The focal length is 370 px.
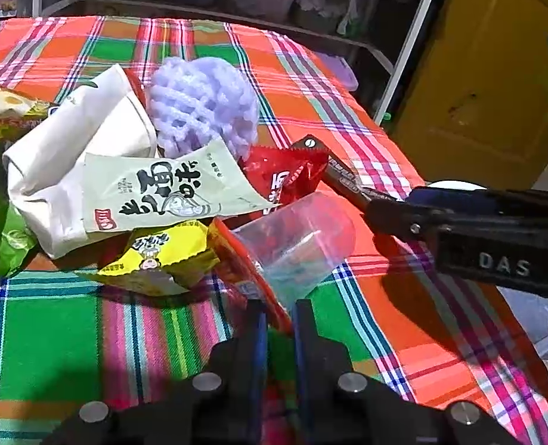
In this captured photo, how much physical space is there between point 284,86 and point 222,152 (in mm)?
184

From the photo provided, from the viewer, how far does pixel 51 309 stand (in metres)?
0.125

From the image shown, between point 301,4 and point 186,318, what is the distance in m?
1.148

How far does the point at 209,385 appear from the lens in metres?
0.078

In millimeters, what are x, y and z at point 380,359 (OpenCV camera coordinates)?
(45, 59, 145)

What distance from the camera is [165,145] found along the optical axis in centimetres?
17.1

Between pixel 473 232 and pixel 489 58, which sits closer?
pixel 473 232

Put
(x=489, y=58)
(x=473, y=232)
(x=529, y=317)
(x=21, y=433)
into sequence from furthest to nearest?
(x=489, y=58) → (x=529, y=317) → (x=473, y=232) → (x=21, y=433)

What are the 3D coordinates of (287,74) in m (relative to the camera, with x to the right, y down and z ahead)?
(0.014, -0.152, 0.355)

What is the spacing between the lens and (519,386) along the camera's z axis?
14.6 centimetres

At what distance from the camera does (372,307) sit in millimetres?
166

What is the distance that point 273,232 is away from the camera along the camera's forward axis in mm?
137

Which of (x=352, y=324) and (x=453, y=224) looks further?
(x=352, y=324)

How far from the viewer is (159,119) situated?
173 millimetres

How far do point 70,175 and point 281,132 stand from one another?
162 mm

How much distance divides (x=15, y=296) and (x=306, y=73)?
1.121 feet

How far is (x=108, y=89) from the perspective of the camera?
153 mm

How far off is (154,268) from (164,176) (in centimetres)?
4.6

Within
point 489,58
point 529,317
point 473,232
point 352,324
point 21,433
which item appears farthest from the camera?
point 489,58

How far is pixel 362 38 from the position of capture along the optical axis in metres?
1.112

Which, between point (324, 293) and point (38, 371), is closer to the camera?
point (38, 371)

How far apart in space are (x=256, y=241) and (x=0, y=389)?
11.3cm

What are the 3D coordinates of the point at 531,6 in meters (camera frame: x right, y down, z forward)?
(0.833, -0.696, 0.813)
